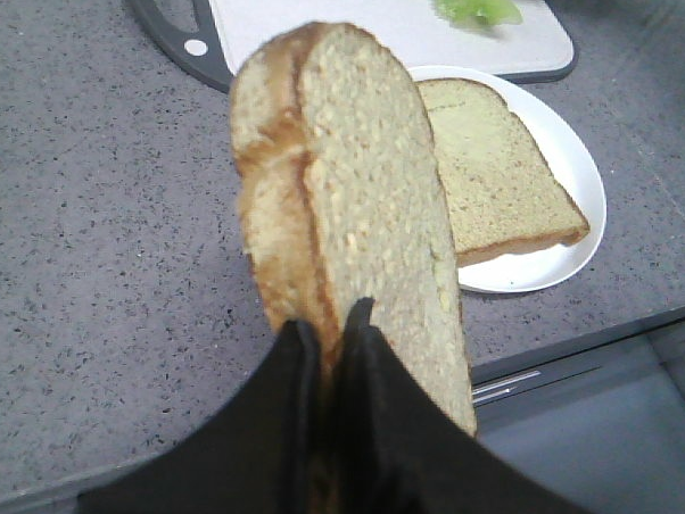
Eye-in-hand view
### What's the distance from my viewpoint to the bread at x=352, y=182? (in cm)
12.8 cm

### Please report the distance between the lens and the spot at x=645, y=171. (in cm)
43.3 cm

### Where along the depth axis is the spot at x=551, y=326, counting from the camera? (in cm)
34.6 cm

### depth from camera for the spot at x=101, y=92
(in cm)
35.4 cm

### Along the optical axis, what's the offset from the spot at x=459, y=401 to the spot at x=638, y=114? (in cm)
29.3 cm

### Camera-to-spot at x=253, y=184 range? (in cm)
11.7 cm

